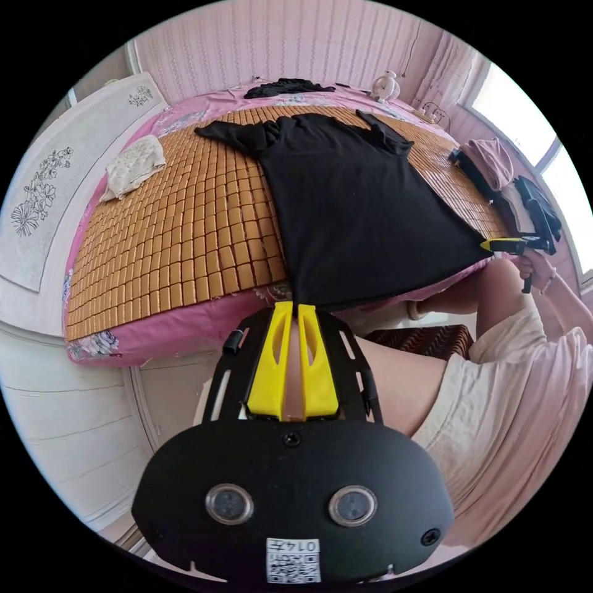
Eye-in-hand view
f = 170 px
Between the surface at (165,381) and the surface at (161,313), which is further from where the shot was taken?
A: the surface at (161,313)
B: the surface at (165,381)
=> B
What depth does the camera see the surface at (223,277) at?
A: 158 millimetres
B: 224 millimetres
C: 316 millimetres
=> C
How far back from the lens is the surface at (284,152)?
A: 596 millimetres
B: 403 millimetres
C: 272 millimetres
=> B
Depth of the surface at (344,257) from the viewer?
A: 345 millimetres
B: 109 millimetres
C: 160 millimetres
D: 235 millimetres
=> A
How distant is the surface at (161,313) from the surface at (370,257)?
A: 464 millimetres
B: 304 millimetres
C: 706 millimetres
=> A
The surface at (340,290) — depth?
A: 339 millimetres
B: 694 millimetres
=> A
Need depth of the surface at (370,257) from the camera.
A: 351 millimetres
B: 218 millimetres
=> A
